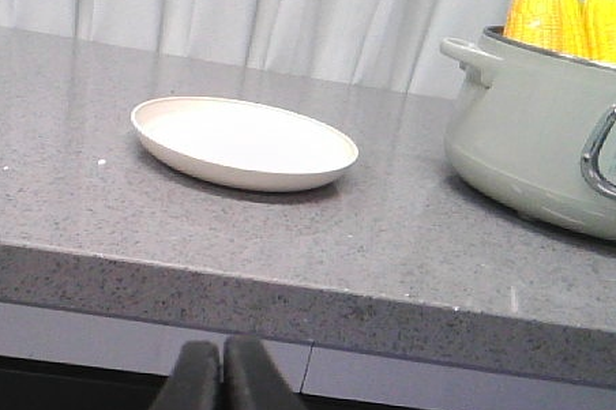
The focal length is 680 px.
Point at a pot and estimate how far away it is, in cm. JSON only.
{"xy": [556, 134], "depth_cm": 50.5}
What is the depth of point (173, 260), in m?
0.400
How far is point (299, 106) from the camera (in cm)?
81.0
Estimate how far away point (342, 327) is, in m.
0.413
